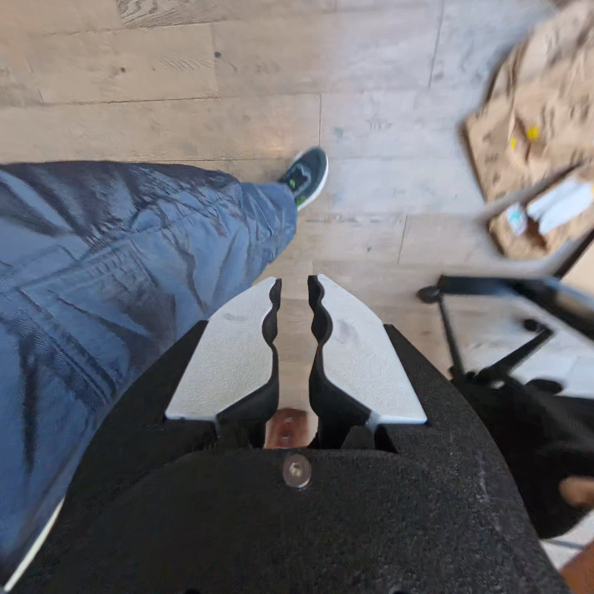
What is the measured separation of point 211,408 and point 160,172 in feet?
0.769

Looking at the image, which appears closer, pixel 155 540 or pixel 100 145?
pixel 155 540

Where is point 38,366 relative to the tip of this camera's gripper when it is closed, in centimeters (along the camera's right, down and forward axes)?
(-11.4, 4.0, -3.4)

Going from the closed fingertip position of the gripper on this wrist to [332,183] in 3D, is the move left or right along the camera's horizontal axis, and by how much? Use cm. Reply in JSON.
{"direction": "right", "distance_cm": 11.7}

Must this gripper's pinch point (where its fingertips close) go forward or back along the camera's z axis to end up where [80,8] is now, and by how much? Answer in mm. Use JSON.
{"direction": "forward", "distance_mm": 561}

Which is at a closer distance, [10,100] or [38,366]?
[38,366]

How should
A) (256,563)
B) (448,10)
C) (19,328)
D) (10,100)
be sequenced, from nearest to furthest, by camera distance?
(256,563)
(19,328)
(448,10)
(10,100)

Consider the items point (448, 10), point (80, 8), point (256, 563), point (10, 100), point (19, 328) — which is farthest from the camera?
point (10, 100)

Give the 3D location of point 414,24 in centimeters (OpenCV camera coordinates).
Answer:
(29.9, -69.7, 63.7)

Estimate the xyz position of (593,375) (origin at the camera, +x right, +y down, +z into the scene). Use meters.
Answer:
(1.192, 0.315, 1.001)

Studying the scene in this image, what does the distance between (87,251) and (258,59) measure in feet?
2.812

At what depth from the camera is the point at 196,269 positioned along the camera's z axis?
22.7cm

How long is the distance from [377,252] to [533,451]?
64.4 centimetres

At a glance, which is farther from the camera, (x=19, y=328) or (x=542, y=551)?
(x=19, y=328)

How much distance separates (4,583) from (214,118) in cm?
96.8

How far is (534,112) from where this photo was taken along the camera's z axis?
24.47 inches

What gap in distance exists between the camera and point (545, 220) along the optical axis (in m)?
0.702

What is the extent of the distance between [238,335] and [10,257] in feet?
0.380

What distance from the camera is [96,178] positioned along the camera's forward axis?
0.554 ft

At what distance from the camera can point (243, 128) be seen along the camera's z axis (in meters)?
0.784

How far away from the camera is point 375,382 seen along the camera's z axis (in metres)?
0.072

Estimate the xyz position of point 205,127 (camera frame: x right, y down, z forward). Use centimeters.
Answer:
(-29.3, -54.1, 79.5)

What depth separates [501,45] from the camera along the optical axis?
24.96 inches

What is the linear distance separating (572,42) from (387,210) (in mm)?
513

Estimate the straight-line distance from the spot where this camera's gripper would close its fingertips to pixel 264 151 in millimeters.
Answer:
812

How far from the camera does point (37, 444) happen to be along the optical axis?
0.349ft

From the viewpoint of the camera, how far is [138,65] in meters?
0.745
